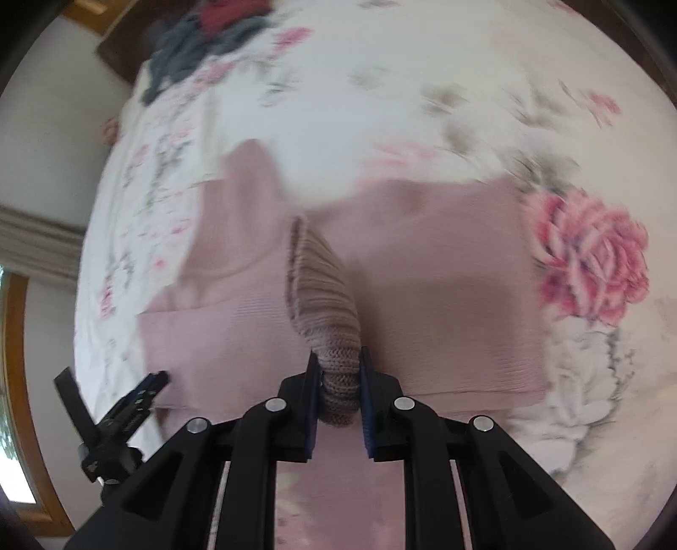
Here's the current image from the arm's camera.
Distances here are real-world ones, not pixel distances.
Input: Calculate the distance from point [282, 402] to point [171, 340].
Output: Approximately 12.5 inches.
Input: Please tell me the depth of point [282, 402] as seen from the camera.
Output: Approximately 2.9 inches.
Input: Please report the distance between the lens and point [171, 340].
Output: Approximately 11.9 inches.
Input: distance from camera to point [379, 164]?
Output: Approximately 8.1 inches.
